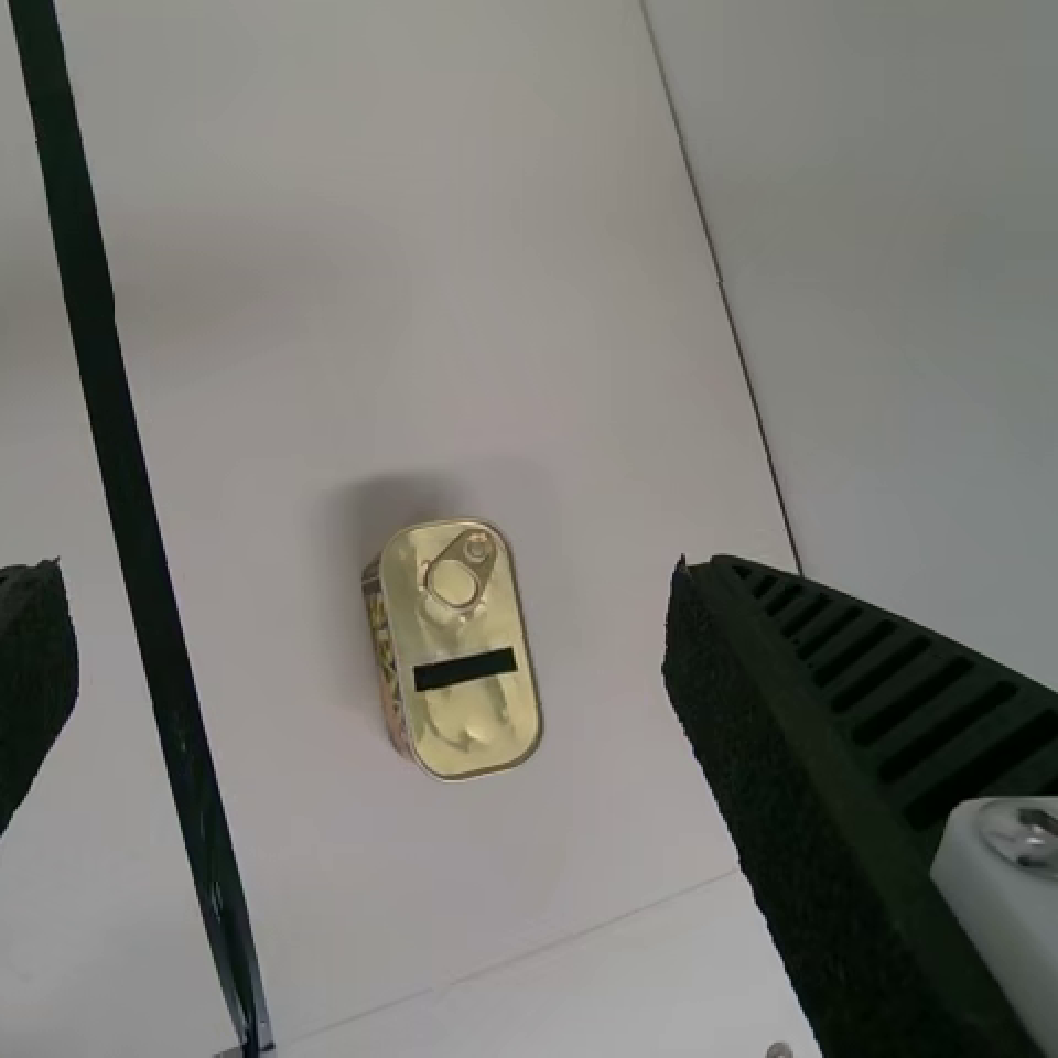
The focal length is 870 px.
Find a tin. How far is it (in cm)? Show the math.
Position in the image: (466, 717)
Edges: (425, 524), (475, 777)
Apparent size = √((475 - 425)² + (777 - 524)²) = 258 px
True size ≈ 10.1 cm
Depth = focal length · true size / apparent size = 870 · 10.1 / 258 = 34.1 cm
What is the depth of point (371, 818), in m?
0.369
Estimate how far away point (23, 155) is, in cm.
37.2
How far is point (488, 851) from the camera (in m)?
0.380
